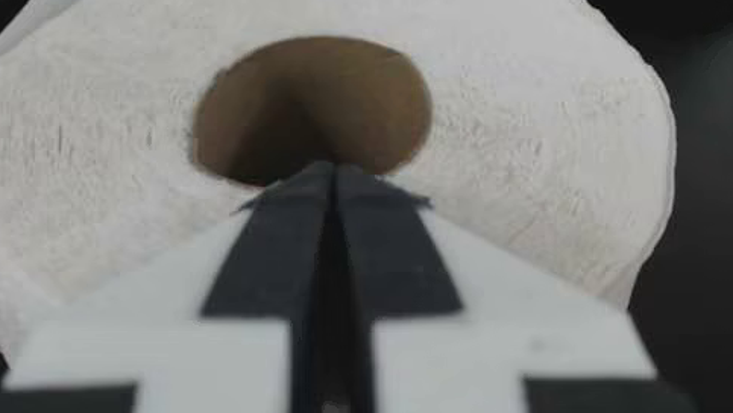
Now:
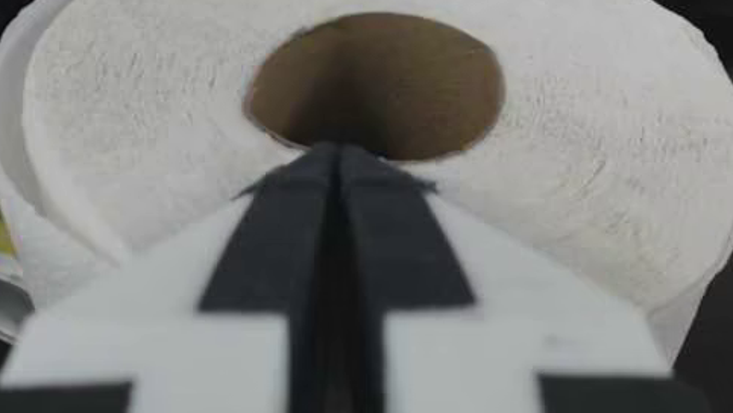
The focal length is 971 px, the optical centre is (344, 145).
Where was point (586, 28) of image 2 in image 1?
[490, 18]
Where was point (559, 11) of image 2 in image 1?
[464, 5]
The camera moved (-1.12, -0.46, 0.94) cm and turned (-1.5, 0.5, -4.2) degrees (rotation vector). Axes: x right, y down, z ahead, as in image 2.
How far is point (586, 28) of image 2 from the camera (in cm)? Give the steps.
In image 1: (490, 18)
Lens distortion: small
Without the rotation = (490, 18) rotated by (1.5, -0.5, 4.2) degrees = (492, 3)
Shift in x = 492 - 586 = -94 px
Pixels from centre = 492 - 344 = 148 px
Depth = (focal length * move right - pixels from centre * move ahead) / shift = (971 * (-1.12) - 148 * 0.94) / (-94) = (-1087.52 - 139.12) / (-94) = -1226.64 / (-94) = 13.0 cm
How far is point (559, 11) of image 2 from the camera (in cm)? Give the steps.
In image 1: (464, 5)
Lens distortion: small
Without the rotation = (464, 5) rotated by (1.5, -0.5, 4.2) degrees = (467, -12)
Shift in x = 467 - 559 = -92 px
Pixels from centre = 467 - 344 = 123 px
Depth = (focal length * move right - pixels from centre * move ahead) / shift = (971 * (-1.12) - 123 * 0.94) / (-92) = (-1087.52 - 115.62) / (-92) = -1203.14 / (-92) = 13.1 cm
